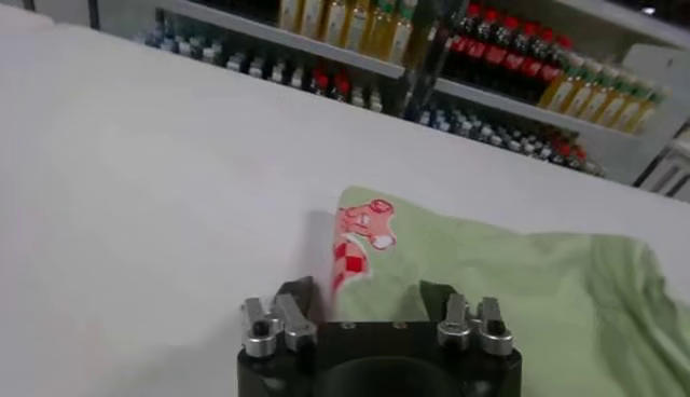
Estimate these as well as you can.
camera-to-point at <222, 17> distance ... 104.7 centimetres
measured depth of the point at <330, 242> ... 28.1 centimetres
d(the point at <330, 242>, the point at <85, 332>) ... 16.2 centimetres
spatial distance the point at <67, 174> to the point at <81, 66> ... 19.7 centimetres
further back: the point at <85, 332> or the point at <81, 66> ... the point at <81, 66>
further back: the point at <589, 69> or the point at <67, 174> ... the point at <589, 69>
